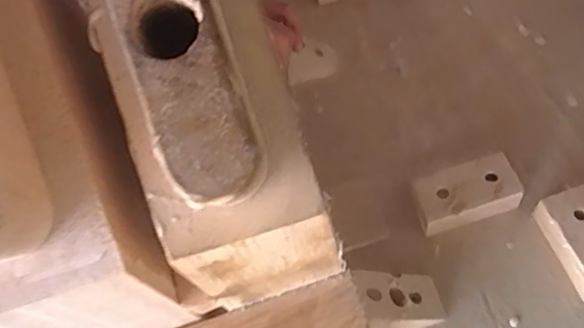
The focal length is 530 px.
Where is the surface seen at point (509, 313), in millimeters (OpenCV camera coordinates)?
(150, 103, 345)

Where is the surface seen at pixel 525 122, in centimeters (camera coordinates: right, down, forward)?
(19.7, -3.5, 42.7)

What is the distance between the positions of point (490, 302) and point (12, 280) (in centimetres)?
32.5

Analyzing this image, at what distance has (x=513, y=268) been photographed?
1.189 feet

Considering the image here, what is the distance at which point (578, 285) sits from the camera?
341 millimetres

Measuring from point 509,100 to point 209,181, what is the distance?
0.42m

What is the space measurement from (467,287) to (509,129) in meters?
0.15

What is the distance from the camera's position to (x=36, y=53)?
96 millimetres

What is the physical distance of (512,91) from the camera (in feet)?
1.47

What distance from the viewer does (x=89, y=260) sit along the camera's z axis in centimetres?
9.4

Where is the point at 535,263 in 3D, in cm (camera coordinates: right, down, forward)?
(17.5, 7.2, 36.1)

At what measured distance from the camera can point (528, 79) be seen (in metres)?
0.45

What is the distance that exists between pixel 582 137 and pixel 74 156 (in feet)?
1.38

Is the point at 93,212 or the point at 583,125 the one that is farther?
the point at 583,125

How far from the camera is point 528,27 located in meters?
0.48

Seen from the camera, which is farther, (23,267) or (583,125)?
(583,125)

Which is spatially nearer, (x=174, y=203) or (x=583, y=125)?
(x=174, y=203)

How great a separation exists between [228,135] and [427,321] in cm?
29.6

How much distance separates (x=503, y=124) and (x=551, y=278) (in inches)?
5.50

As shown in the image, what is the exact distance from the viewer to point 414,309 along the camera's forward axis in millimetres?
335

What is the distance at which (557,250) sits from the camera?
354 millimetres
